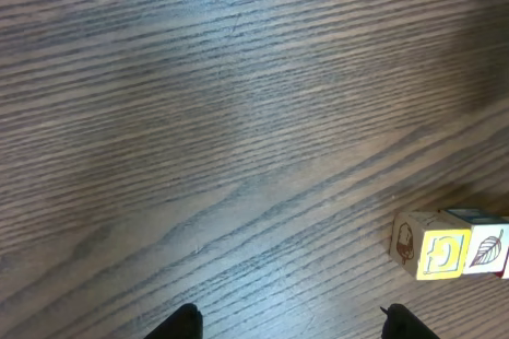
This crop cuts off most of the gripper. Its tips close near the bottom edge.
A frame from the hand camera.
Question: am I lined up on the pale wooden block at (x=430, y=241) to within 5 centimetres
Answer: No

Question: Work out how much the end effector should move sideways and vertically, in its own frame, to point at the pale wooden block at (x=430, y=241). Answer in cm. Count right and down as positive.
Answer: (7.7, 3.2)

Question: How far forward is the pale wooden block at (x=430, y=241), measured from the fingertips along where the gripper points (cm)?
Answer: 9.0

